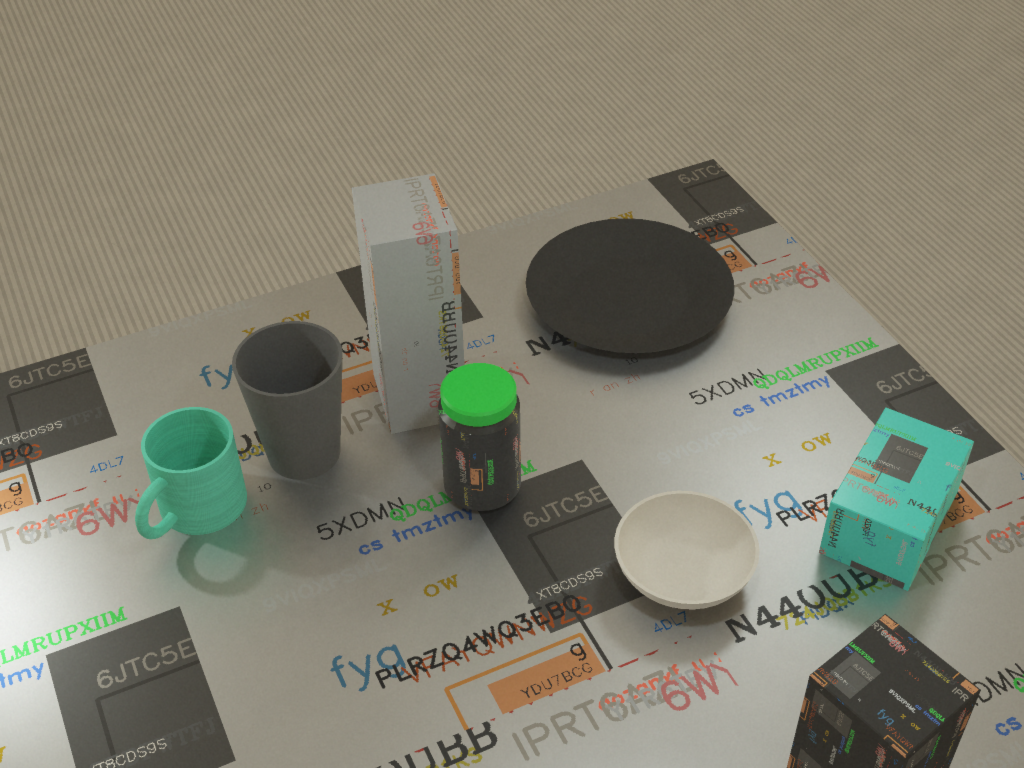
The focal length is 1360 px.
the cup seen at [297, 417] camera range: 108.4 centimeters
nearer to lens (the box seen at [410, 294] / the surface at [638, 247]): the box seen at [410, 294]
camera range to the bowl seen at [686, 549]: 108.5 centimeters
